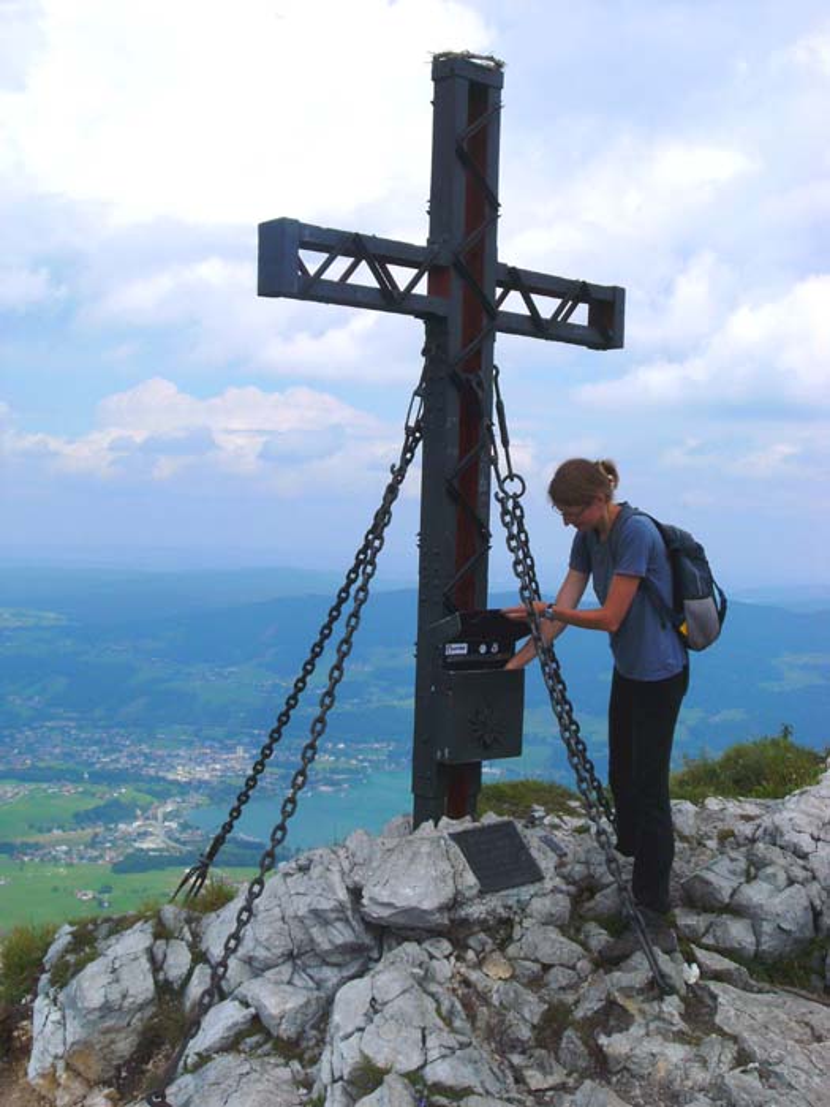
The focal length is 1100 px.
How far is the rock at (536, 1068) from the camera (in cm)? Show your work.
Endpoints: (519, 1079), (563, 1068)
Physical size ≈ 23.6 cm
Size in the image = √((563 - 519)² + (1079 - 1068)²) = 45 px
Distance = focal length · physical size / size in the image = 1100 · 23.6 / 45 = 576.9 cm
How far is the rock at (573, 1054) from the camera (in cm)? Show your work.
Endpoints: (572, 1028), (572, 1073)
Physical size ≈ 23.8 cm
Size in the image = 1073 - 1028 = 45 px
Distance = focal length · physical size / size in the image = 1100 · 23.8 / 45 = 581.8 cm
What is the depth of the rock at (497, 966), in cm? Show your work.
Endpoints: (481, 967), (512, 967)
Physical size ≈ 17.8 cm
Size in the image = 512 - 481 = 31 px
Distance = focal length · physical size / size in the image = 1100 · 17.8 / 31 = 631.6 cm
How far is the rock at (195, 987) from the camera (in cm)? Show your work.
Endpoints: (208, 964), (186, 1012)
Physical size ≈ 32.6 cm
Size in the image = √((208 - 186)² + (1012 - 964)²) = 53 px
Distance = focal length · physical size / size in the image = 1100 · 32.6 / 53 = 676.6 cm
